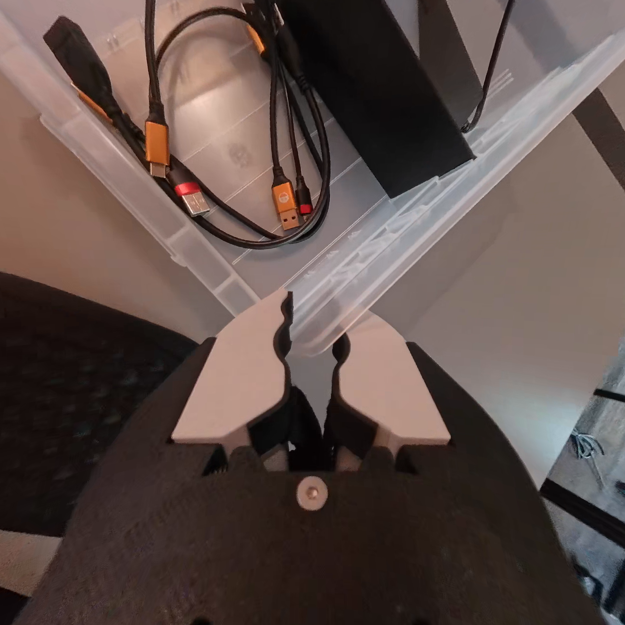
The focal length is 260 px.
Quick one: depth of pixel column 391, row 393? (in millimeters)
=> 75 millimeters
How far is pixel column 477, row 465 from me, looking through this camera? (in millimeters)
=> 58 millimeters
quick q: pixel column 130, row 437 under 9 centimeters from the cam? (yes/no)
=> Yes
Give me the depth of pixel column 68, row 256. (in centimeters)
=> 15.7 centimeters
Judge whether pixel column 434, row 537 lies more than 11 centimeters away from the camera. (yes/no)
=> No
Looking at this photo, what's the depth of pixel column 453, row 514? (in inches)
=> 1.9 inches
